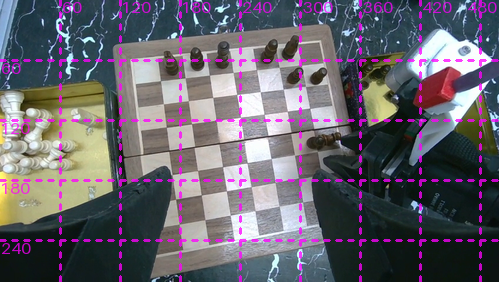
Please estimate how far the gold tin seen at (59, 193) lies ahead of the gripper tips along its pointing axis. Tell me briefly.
Roughly 2.7 in.

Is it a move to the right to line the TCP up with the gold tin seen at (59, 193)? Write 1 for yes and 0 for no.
0

